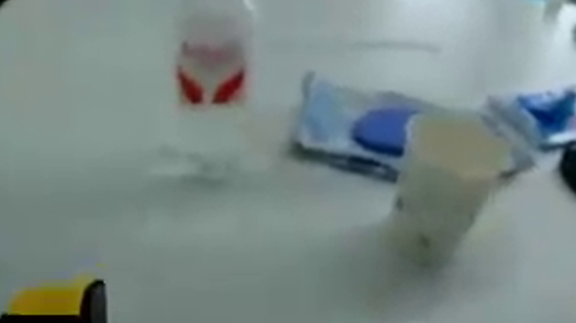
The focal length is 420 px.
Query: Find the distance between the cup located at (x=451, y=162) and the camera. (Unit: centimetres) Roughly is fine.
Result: 23
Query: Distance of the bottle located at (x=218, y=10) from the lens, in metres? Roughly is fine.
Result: 0.25
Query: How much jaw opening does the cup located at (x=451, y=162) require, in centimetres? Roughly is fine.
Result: 5
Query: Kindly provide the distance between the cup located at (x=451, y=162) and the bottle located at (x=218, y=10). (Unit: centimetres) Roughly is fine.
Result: 17
